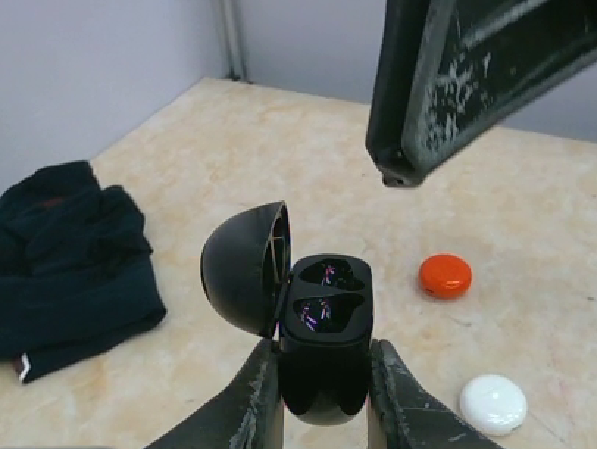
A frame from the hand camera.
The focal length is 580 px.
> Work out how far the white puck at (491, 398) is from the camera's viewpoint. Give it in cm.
About 42.7 cm
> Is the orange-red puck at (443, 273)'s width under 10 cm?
Yep
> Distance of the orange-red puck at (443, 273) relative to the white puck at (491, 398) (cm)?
About 14.0 cm
